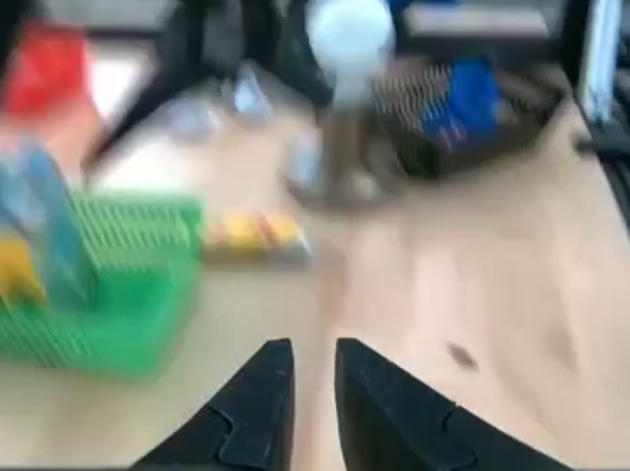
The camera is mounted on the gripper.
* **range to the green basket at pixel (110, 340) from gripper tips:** 20 cm
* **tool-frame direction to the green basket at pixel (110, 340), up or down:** down
